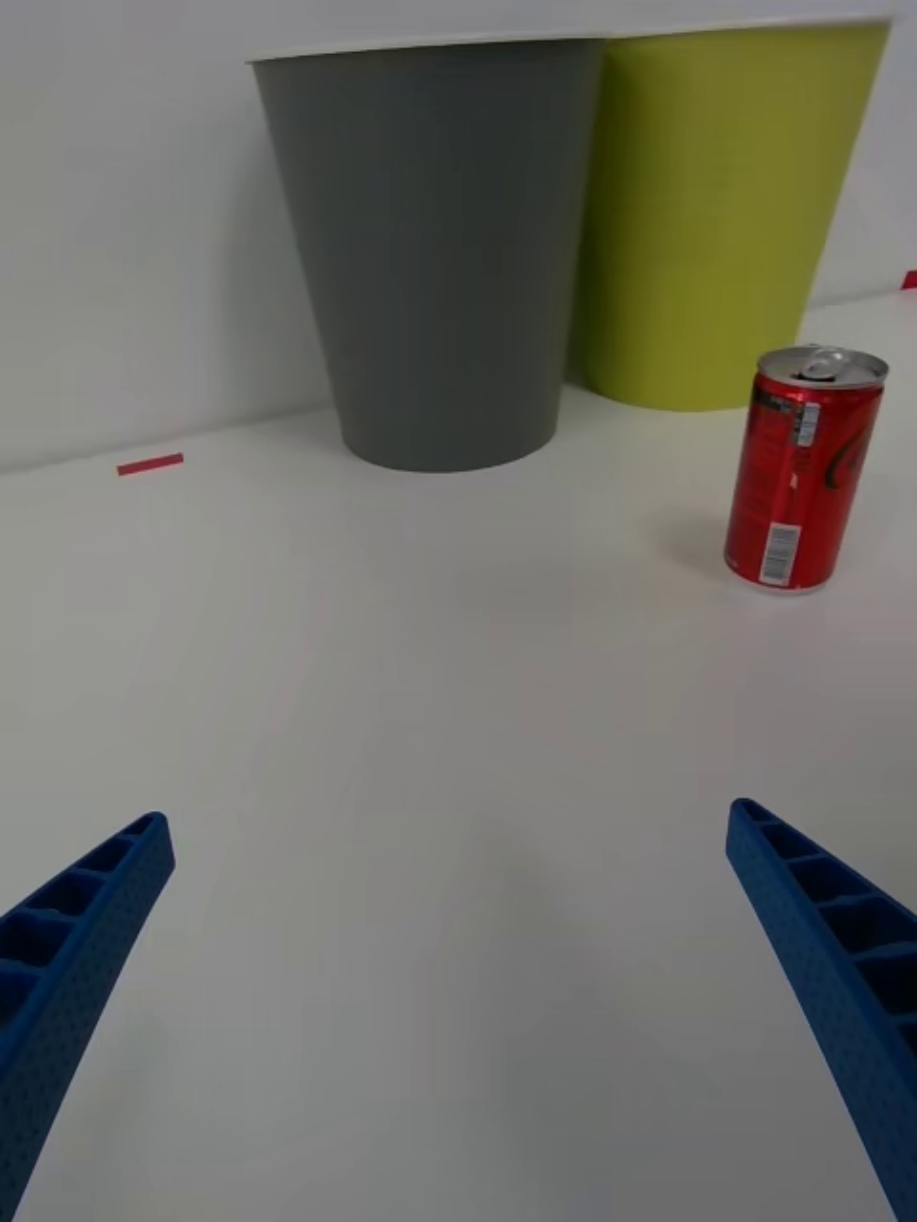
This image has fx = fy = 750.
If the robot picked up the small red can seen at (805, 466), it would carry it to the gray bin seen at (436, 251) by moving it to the left in the frame.
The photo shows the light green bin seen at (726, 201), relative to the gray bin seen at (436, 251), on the right.
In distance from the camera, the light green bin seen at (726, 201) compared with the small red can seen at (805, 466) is farther.
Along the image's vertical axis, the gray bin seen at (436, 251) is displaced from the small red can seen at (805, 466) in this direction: up.
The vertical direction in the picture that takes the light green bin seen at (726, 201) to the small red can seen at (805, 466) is down.
